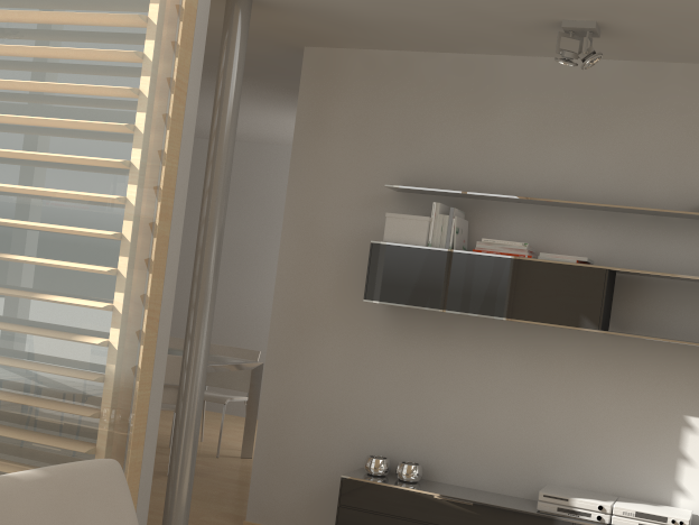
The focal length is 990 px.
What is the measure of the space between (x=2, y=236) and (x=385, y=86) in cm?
251

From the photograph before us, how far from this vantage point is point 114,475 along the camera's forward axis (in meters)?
2.80

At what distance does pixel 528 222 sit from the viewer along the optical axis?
5051 mm

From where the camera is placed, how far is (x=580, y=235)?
4.95 meters

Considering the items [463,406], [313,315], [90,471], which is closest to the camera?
[90,471]

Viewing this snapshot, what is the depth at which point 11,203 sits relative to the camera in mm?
3500

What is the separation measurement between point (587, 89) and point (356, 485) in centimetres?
231

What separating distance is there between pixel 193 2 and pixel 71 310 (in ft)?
4.85

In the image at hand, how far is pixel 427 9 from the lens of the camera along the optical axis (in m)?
4.54

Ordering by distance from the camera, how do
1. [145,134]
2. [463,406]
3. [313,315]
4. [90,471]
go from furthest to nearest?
[313,315]
[463,406]
[145,134]
[90,471]

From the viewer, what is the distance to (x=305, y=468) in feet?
17.8

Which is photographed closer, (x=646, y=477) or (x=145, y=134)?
(x=145, y=134)

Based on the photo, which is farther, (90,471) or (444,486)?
(444,486)

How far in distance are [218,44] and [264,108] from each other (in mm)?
1995

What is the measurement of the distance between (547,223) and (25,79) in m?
2.64

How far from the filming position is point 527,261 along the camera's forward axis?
15.6ft

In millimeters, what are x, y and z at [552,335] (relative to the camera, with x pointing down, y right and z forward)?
(370, 1027, 4963)

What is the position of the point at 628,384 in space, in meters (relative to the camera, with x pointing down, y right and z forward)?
(0.60, 1.38, 4.81)

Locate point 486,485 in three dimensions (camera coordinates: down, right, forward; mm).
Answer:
(1143, 706, 5035)

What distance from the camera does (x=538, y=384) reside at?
16.3 ft

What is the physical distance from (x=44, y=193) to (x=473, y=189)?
232 centimetres

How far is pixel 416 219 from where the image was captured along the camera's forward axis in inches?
196

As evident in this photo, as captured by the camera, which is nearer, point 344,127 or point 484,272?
point 484,272
